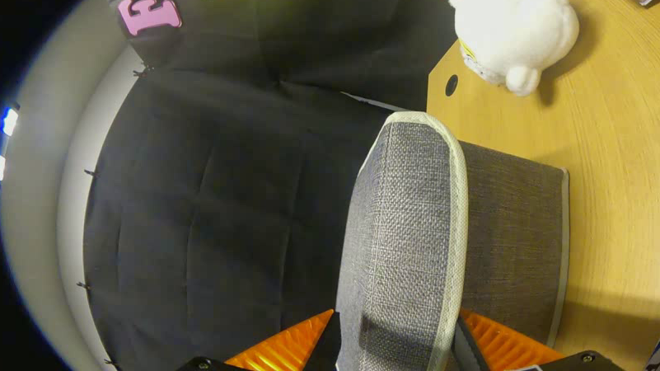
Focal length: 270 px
Is the surface at <536, 90> nearer to the point the photo was taken from than the surface at <254, 74>?
Yep
Check whether the surface at <465, 139> lies at a greater depth than the surface at <441, 243>.
Yep
Depth order question: does the surface at <239, 70> come after the surface at <413, 334> going away from the camera?
Yep
How far into the scene is the surface at <213, 148>, counting from the camera? Reply in plain English.
Approximately 100.7 centimetres.
Work out how far the surface at <441, 243> is from the surface at <254, 74>. Reply in plain English.
approx 110.3 centimetres
